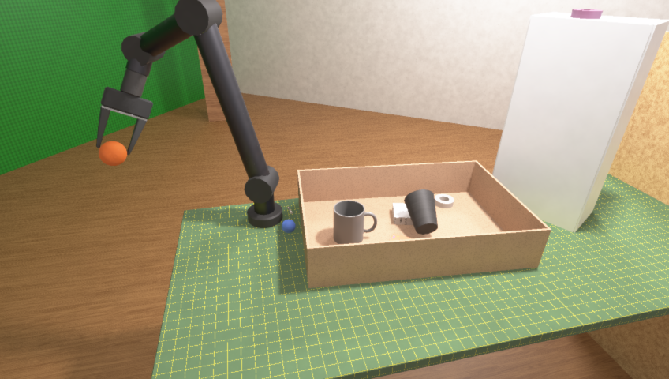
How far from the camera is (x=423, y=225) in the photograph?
1.054 m

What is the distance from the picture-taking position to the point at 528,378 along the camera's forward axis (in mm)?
1462

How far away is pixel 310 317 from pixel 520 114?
2.750ft

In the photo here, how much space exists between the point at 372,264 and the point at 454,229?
1.158ft

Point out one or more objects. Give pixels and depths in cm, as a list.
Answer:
- mug (350,225): 102.3 cm
- cup (422,211): 106.6 cm

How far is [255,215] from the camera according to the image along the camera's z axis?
112.7 cm

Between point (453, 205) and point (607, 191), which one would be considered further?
point (607, 191)

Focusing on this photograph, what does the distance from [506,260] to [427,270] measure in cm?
20.6

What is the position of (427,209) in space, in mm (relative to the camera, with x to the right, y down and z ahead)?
(262, 56, 1067)

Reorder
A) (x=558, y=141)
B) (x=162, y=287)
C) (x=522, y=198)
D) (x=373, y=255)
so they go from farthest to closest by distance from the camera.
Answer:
(x=162, y=287) → (x=522, y=198) → (x=558, y=141) → (x=373, y=255)

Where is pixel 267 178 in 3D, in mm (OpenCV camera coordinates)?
(-190, -30, 1074)

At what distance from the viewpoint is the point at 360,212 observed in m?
1.082

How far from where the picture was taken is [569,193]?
110.5 centimetres

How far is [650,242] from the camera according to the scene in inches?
43.17

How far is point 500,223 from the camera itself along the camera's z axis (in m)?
1.148

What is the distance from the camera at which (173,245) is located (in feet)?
7.056

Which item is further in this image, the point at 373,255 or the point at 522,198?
the point at 522,198

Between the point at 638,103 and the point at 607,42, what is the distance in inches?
22.81
